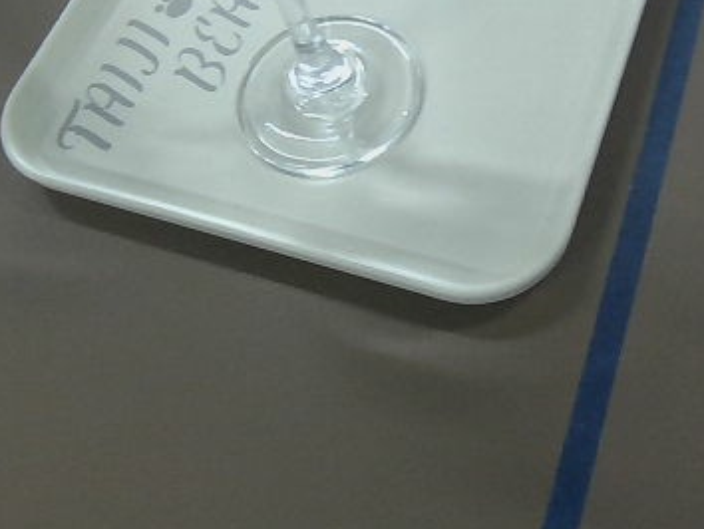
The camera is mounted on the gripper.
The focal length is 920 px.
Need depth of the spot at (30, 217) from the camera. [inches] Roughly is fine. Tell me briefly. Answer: The distance from the camera to the spot at (30, 217) is 14 inches.
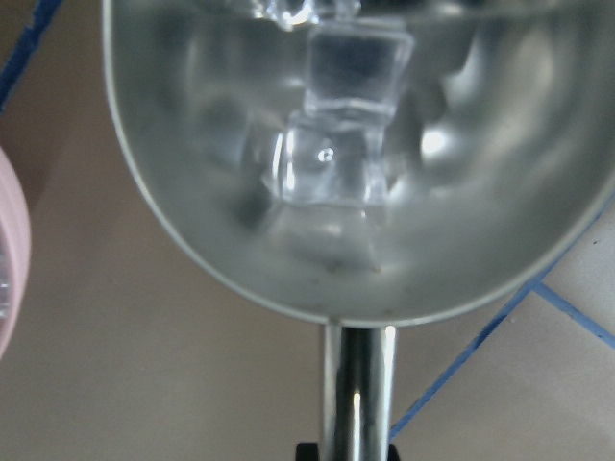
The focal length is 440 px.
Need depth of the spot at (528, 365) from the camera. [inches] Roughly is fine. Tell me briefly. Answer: The distance from the camera to the spot at (528, 365) is 16 inches.
